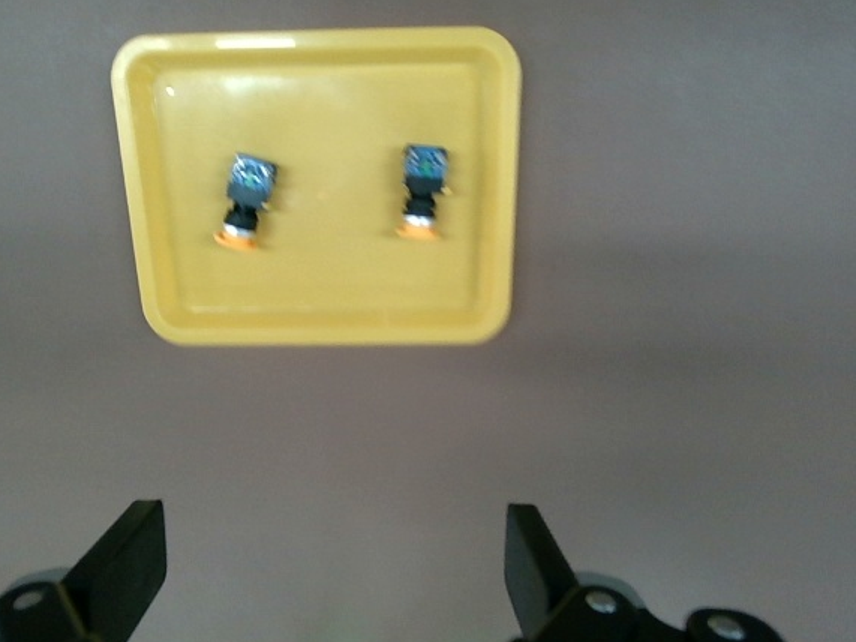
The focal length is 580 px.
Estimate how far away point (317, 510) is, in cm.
61.7
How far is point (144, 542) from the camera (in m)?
0.14
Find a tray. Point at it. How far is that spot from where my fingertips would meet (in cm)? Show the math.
Where the fingertips would meet: pixel (341, 516), depth ≈ 16.4 cm
Tray: pixel (327, 104), depth ≈ 50.2 cm
Forward = object depth - fingertip depth = 50.2 - 16.4 = 33.8 cm
Right of the fingertips ≈ -3.5 cm
Down from the fingertips ≈ -23.4 cm
Straight-line distance = √(forward² + right² + down²) = √(33.8² + (-3.5)² + (-23.4)²) = 41.3 cm
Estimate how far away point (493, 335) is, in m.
0.56
